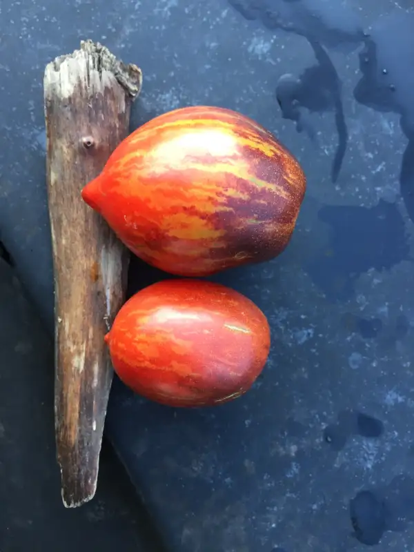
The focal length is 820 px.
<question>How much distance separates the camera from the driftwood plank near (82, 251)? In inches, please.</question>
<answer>10.4 in</answer>
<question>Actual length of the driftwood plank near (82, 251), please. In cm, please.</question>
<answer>15.0 cm</answer>
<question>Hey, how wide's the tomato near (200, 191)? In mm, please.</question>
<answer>50 mm</answer>
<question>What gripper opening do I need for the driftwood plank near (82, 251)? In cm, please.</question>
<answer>2.4 cm</answer>
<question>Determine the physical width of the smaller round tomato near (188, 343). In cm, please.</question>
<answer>3.8 cm</answer>
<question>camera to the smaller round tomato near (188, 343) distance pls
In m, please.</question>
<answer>0.243 m</answer>
